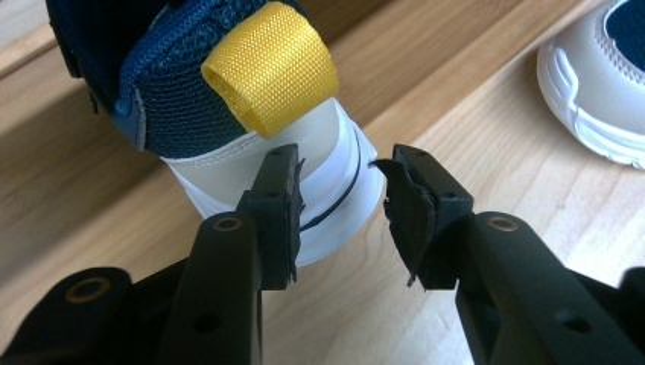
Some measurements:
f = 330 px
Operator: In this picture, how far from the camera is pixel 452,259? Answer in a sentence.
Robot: I'd estimate 0.086 metres.
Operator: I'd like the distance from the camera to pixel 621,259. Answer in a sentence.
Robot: I'd say 0.145 metres.
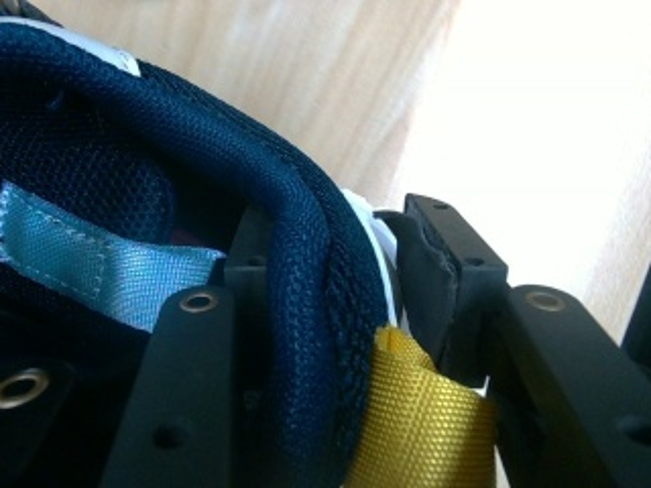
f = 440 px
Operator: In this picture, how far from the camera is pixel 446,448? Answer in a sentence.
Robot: I'd estimate 0.074 metres.
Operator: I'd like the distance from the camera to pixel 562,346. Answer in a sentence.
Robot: I'd say 0.066 metres.
